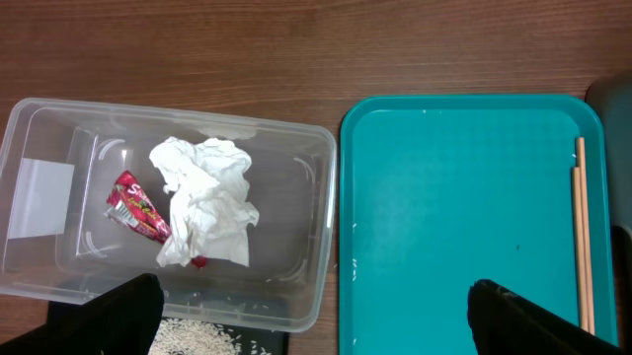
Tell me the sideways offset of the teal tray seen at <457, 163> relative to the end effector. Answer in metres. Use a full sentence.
The lateral shift required before the jaws line up with the teal tray seen at <457, 163> is 0.17 m right.

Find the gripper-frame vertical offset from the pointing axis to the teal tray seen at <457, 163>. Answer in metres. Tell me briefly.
Shift 0.08 m down.

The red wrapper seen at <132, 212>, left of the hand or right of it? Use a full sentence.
Relative to my fingers, the red wrapper seen at <132, 212> is on my left.

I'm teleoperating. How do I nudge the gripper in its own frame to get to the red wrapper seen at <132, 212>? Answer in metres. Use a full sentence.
Move the gripper 0.20 m left, 0.12 m down and 0.23 m forward.

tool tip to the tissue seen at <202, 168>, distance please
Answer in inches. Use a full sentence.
The separation between the fingertips and the tissue seen at <202, 168> measures 11 in.

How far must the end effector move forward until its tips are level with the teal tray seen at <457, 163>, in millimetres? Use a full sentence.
The fingertips would come level with the teal tray seen at <457, 163> after a forward move of 284 mm.

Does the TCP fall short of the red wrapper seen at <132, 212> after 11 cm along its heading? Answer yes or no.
Yes

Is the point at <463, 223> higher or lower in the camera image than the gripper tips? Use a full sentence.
The point at <463, 223> is higher in the camera image.

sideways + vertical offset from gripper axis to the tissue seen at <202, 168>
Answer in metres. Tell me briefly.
It's 0.12 m left and 0.07 m down.

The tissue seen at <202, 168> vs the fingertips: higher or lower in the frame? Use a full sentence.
In the frame, the tissue seen at <202, 168> appears higher than the fingertips.

